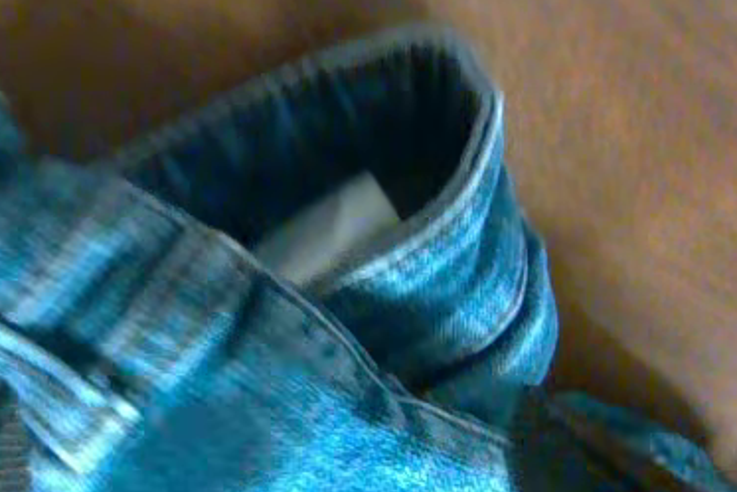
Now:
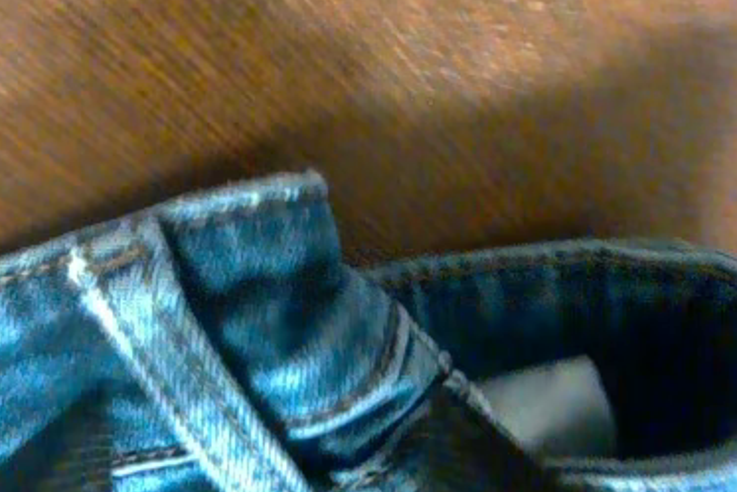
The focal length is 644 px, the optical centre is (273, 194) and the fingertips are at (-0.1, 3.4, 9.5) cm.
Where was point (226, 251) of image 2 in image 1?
out of view
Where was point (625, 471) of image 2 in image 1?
[367, 257]
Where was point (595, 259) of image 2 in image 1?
[316, 78]
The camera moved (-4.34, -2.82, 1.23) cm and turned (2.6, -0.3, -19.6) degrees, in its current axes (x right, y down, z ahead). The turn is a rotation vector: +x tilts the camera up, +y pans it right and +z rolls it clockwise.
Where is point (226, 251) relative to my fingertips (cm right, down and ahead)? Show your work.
Match in image 1: out of view, so can't triangulate
Depth ≈ 7.9 cm
Right of the camera = (x - centre x) * depth / focal length = (226 - 273) * 7.9 / 644 = -0.6 cm
Down from the camera = (y - centre y) * depth / focal length = (251 - 194) * 7.9 / 644 = 0.7 cm
From the fingertips = (right, down, depth) - fingertips = (-0.6, 0.7, 7.9) - (-0.1, 3.4, 9.5) = (-0.5, -2.7, -1.6) cm
Between the fingers? no
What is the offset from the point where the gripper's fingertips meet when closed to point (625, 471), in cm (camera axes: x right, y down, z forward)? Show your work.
Match in image 1: (367, 257)
Lens distortion: small
With the camera's turn undone = (367, 257) rotated by (-2.6, 0.3, 19.6) degrees = (339, 315)
Disparity in x = 339 - 625 = -286 px
Pixels from centre = 339 - 273 = 66 px
Depth = (focal length * move right - pixels from centre * move ahead) / disparity = (644 * (-4.34) - 66 * 1.23) / (-286) = (-2794.96 - 81.18) / (-286) = -2876.14 / (-286) = 10.1 cm
Right of the camera = (x - centre x) * depth / focal length = (625 - 273) * 10.1 / 644 = 5.5 cm
Down from the camera = (y - centre y) * depth / focal length = (471 - 194) * 10.1 / 644 = 4.3 cm
From the fingertips = (right, down, depth) - fingertips = (5.5, 4.3, 10.1) - (-0.1, 3.4, 9.5) = (5.6, 0.9, 0.6) cm
Between the fingers? no
